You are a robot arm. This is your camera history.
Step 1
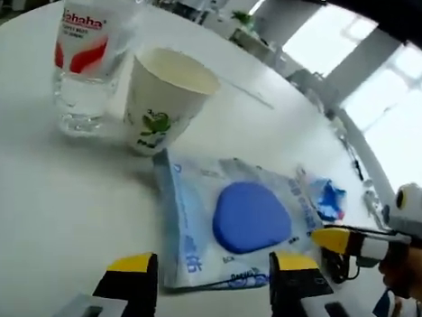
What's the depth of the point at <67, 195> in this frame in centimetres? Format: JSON {"result_cm": 10.8}
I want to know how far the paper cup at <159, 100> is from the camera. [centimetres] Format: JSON {"result_cm": 12.3}
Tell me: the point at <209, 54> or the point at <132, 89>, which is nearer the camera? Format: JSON {"result": "point at <132, 89>"}
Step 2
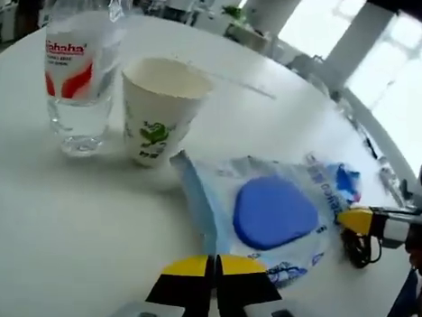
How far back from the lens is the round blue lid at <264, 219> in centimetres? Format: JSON {"result_cm": 16.0}
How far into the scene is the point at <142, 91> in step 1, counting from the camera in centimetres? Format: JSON {"result_cm": 12.0}
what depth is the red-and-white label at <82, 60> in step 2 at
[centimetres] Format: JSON {"result_cm": 8.7}
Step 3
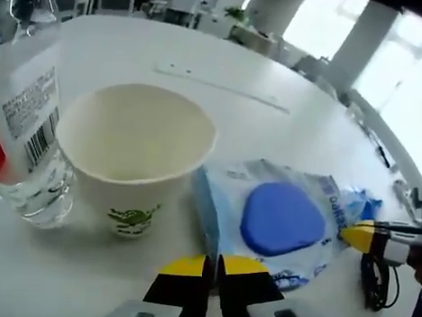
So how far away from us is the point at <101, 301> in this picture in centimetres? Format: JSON {"result_cm": 8.0}
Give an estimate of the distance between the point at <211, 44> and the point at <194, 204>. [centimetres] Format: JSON {"result_cm": 61.8}
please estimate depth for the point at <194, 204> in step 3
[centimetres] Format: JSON {"result_cm": 15.6}
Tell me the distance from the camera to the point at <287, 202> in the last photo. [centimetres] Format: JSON {"result_cm": 18.2}
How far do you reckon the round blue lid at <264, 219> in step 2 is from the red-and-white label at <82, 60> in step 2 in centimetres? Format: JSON {"result_cm": 18.6}
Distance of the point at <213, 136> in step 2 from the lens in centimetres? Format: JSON {"result_cm": 24.4}
